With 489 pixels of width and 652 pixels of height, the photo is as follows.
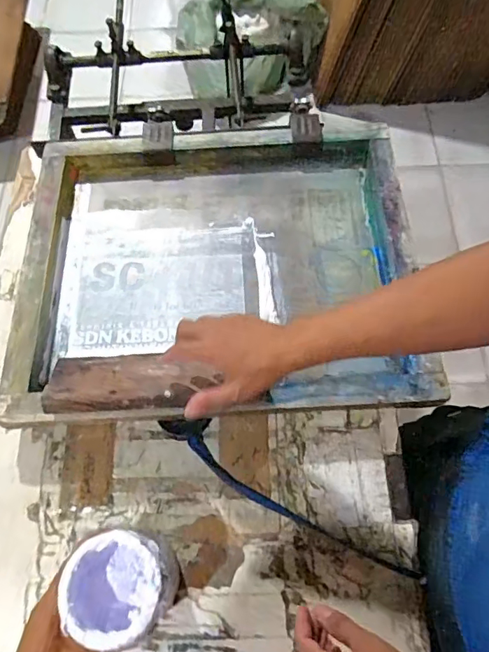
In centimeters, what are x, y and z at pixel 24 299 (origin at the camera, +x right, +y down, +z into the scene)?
(-31.0, -3.7, 67.9)

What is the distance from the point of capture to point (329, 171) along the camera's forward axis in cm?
83.6

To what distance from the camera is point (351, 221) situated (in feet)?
2.634

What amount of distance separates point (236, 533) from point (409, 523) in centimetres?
21.7

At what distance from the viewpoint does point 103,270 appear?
0.750m

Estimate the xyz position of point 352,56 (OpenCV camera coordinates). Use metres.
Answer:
(0.432, -1.077, 1.902)

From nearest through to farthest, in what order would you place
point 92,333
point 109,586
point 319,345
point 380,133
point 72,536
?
1. point 319,345
2. point 109,586
3. point 72,536
4. point 92,333
5. point 380,133

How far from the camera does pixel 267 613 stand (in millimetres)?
599

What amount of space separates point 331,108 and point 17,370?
5.809ft

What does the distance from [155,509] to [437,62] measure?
6.872 feet

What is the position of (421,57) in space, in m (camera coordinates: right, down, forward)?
(0.728, -1.108, 1.968)

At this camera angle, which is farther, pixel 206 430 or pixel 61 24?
pixel 61 24

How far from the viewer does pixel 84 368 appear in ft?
2.072

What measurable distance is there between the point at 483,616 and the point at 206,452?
350mm

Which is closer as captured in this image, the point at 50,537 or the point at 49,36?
the point at 50,537

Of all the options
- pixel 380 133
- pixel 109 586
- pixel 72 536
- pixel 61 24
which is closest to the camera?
pixel 109 586

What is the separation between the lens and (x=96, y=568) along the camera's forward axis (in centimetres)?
54.1

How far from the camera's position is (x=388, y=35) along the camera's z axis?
184.6 centimetres

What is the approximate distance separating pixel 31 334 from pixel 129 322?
13.3 cm

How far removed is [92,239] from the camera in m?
0.766

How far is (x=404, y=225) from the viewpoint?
0.744 m

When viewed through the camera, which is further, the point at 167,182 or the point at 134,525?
the point at 167,182

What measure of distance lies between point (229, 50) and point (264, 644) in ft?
3.157
